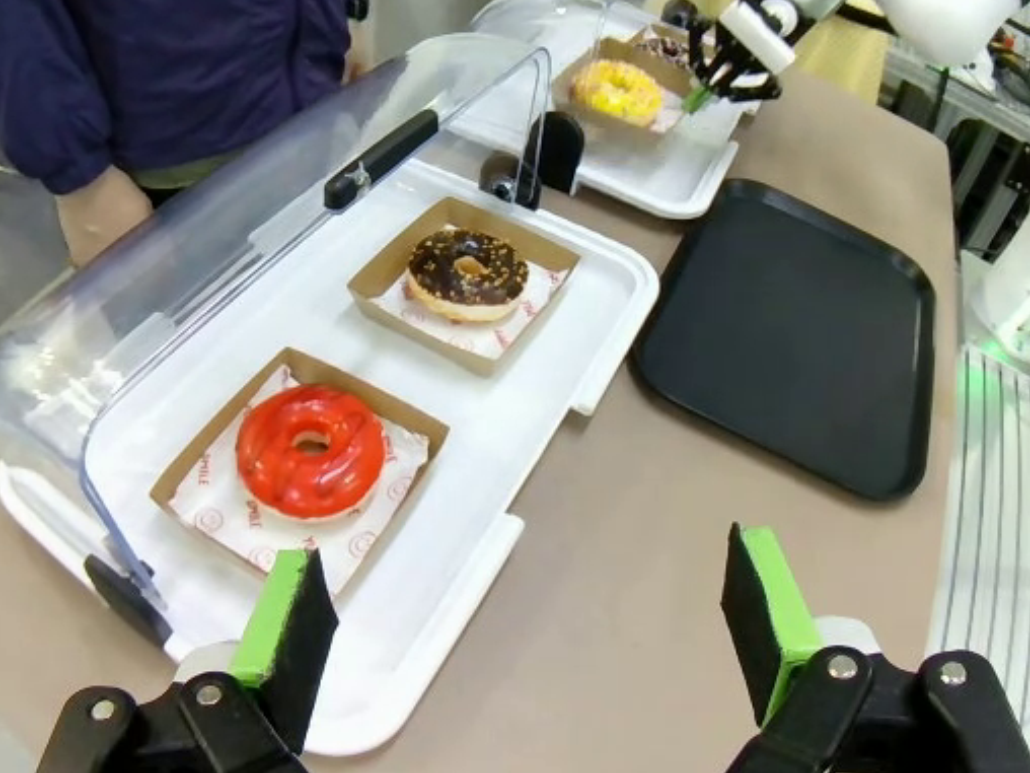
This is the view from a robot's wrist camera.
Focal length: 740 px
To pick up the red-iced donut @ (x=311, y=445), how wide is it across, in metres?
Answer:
0.090 m
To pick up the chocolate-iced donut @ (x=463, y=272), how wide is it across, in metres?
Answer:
0.090 m
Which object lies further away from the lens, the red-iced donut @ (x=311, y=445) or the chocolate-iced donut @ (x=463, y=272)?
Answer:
The chocolate-iced donut
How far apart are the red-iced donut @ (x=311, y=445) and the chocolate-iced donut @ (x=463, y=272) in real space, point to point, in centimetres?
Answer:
18.8 cm
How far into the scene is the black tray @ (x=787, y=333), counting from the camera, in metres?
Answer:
0.600 m
